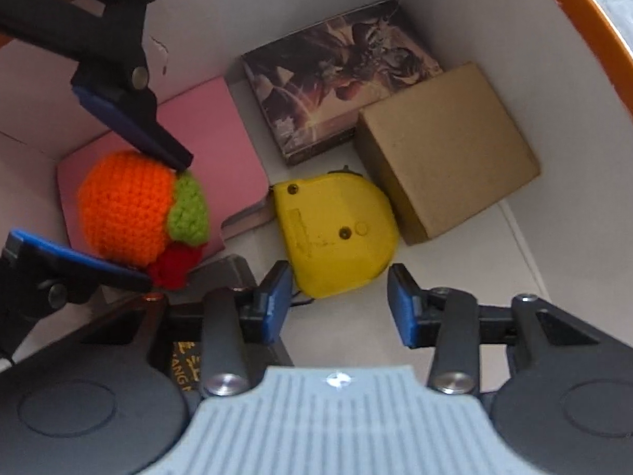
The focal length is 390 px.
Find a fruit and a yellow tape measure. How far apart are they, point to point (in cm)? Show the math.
Fruit: at (132, 209), depth: about 11.6 cm
Yellow tape measure: at (335, 235), depth: about 15.4 cm
Gap across the image: about 6.8 cm
Depth gap = 15.4 - 11.6 = 3.8 cm
Straight-line distance = sqrt(gap across the image^2 + depth gap^2) = sqrt(6.8^2 + 3.8^2) = 7.8 cm
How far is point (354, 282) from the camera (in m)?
0.15
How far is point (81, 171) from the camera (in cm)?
16.3
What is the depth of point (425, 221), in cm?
14.0
